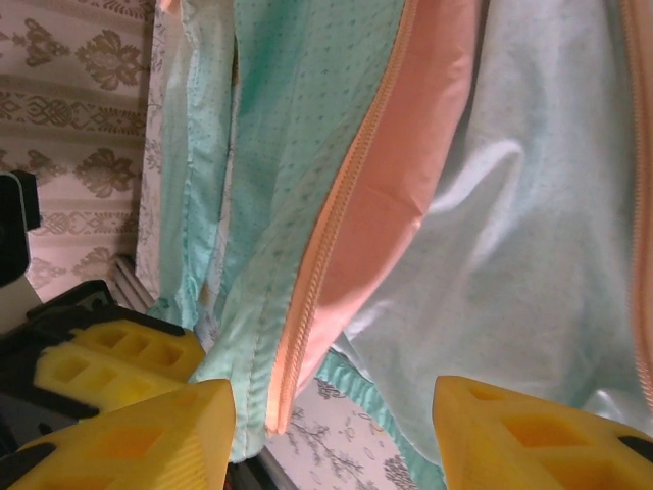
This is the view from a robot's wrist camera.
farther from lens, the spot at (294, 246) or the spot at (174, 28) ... The spot at (174, 28)
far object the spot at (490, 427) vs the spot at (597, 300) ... The spot at (597, 300)
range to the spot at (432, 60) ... 150 mm
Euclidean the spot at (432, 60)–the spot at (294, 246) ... 93 mm
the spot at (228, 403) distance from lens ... 89 mm
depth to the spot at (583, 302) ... 143 mm
